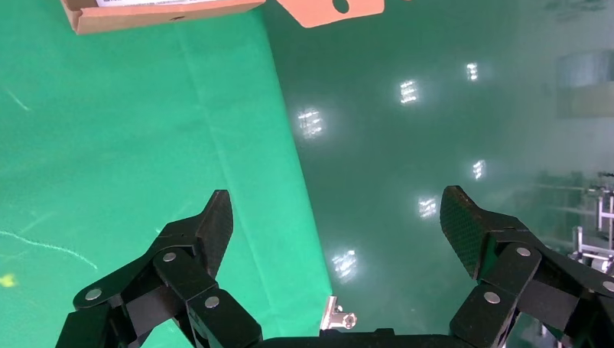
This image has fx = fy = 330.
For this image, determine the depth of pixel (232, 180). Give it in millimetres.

405 millimetres

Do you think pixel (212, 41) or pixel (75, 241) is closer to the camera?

pixel (75, 241)

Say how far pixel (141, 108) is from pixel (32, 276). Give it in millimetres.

178 millimetres

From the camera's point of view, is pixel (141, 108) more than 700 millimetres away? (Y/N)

N

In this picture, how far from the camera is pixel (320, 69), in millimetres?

474 millimetres

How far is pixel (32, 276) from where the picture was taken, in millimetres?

293 millimetres

